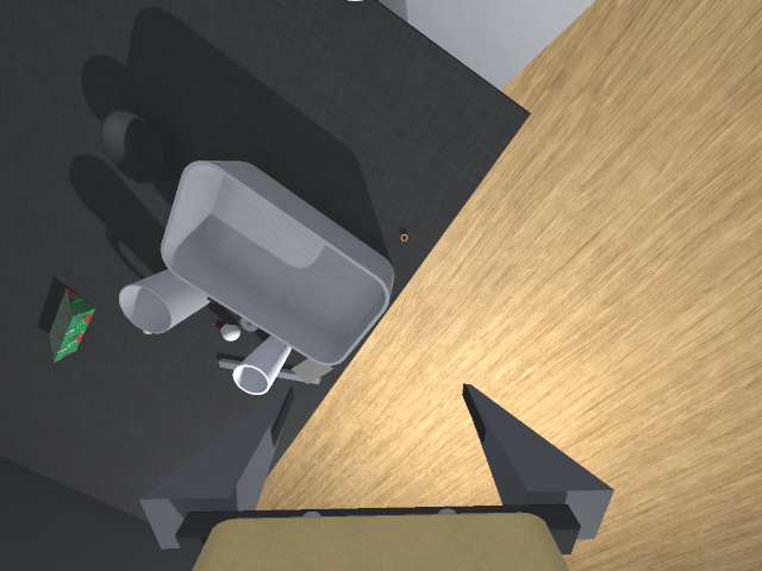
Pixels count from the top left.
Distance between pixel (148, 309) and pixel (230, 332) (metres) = 0.127
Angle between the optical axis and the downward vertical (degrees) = 25
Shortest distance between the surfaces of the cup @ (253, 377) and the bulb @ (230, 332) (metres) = 0.045
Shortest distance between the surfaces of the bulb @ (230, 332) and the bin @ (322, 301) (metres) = 0.091
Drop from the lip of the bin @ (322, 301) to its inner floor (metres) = 0.071
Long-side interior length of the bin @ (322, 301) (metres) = 0.286
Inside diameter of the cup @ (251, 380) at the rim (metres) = 0.054
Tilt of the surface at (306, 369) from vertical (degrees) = 89
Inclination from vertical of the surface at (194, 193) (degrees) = 0
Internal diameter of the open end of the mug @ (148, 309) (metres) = 0.079
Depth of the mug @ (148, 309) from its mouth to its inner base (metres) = 0.083
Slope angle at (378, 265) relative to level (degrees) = 90
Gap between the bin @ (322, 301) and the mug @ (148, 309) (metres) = 0.039
